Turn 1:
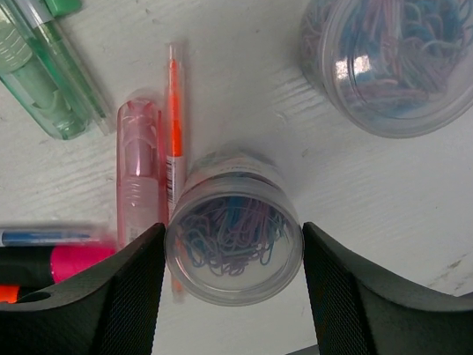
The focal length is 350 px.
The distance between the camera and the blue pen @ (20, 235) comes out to 19.2cm.
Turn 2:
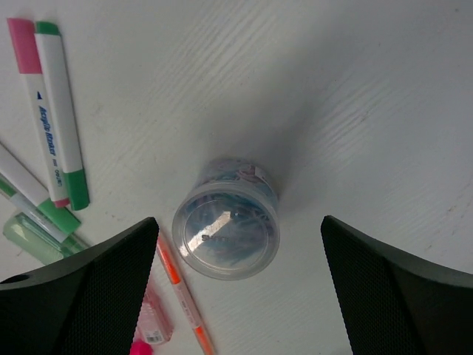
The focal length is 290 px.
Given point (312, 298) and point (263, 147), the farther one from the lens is point (312, 298).
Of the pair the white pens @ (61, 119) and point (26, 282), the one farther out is the white pens @ (61, 119).
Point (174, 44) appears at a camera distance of 17.1cm.
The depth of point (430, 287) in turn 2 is 6.5cm.
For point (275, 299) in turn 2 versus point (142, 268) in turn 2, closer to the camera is point (142, 268) in turn 2.
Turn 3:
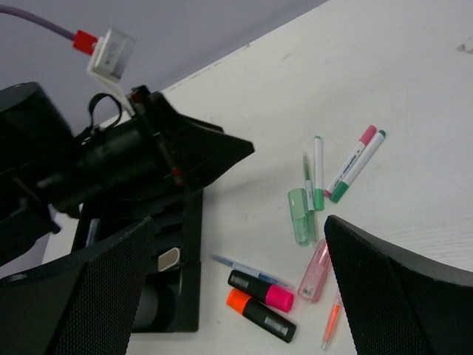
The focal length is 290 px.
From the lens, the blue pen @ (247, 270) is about 43.0cm away.
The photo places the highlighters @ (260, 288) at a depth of 40.0cm.
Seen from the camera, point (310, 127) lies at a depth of 48.3cm.
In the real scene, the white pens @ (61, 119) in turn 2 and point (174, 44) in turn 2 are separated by 9.0cm, point to point.
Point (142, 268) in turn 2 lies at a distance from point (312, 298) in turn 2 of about 15.8cm.
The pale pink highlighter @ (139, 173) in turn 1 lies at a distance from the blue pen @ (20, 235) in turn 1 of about 8.3cm.
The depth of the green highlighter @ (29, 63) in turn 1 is 14.6cm.
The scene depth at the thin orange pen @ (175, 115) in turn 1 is 16.5cm.
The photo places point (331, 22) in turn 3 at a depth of 55.5cm.
